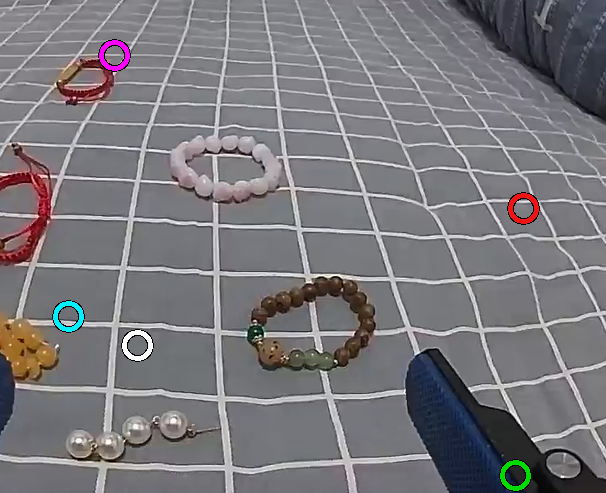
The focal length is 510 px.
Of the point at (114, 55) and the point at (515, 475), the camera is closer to the point at (515, 475).
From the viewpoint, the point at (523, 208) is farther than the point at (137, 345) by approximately 13.7 cm.
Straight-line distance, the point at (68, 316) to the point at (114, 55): 32.9 cm.
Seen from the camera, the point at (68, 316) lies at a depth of 22.3 cm.
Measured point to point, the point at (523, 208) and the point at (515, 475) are 32.0 cm apart.
